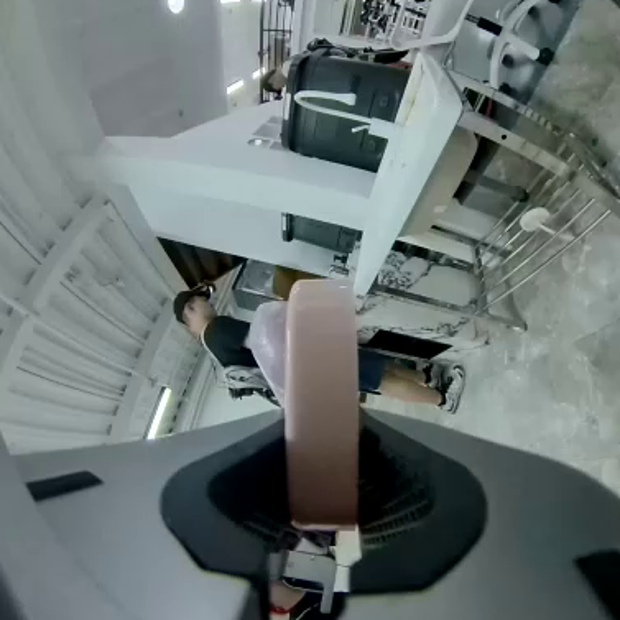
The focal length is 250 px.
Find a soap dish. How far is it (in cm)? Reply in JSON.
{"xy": [323, 362], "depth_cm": 8.5}
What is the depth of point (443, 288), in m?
1.343
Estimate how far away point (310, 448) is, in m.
0.078
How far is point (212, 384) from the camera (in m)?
3.649
